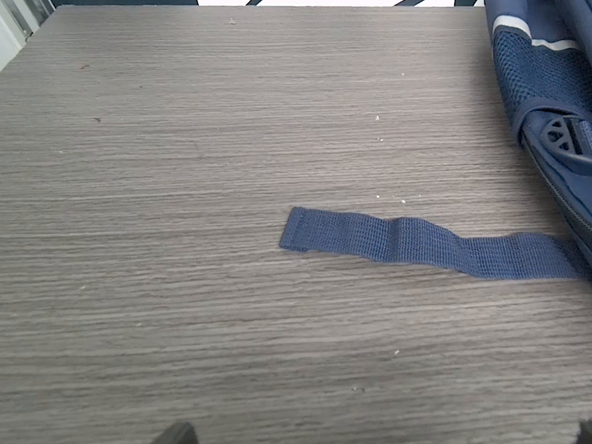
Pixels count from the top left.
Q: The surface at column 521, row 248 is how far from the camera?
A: approximately 18 centimetres
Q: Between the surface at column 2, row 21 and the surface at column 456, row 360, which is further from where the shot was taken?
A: the surface at column 2, row 21
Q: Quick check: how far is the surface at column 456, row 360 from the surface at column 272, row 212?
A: approximately 12 centimetres
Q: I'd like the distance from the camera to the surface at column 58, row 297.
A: approximately 21 centimetres
